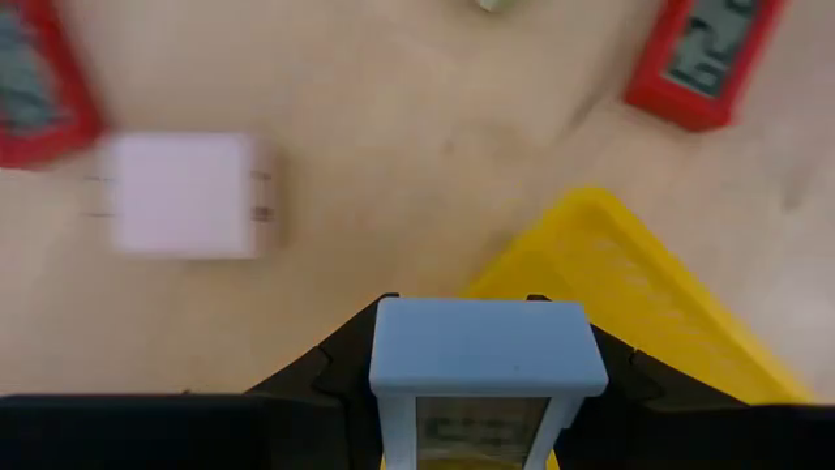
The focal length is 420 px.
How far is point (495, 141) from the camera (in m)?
0.159
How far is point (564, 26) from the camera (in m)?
0.156
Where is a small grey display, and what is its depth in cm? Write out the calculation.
Position in the image: (718, 30)
Edges: (686, 27), (737, 50)
Size in pixels = sqrt((737 - 686)^2 + (50 - 27)^2) = 56 px
Actual size ≈ 2.0 cm
Depth = focal length * actual size / size in pixels = 420 * 2.0 / 56 = 15.0 cm
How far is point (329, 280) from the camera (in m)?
0.163
